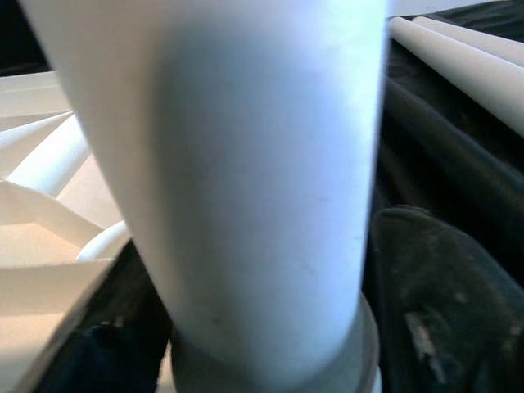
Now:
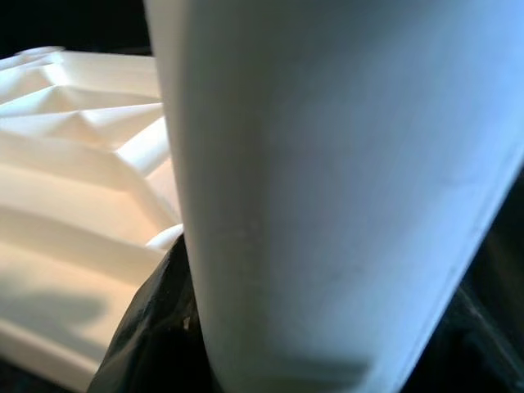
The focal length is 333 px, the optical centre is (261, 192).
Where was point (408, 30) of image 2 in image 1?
out of view
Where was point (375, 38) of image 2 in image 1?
out of view
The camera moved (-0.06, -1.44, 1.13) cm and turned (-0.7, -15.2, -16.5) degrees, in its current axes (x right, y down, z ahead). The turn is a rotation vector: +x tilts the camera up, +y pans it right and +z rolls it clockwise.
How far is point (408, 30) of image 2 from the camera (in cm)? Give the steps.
Same point in image 1: out of view, so can't triangulate
Depth ≈ 4.0 cm
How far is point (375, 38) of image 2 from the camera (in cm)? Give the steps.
Same point in image 1: out of view, so can't triangulate
Depth ≈ 4.0 cm
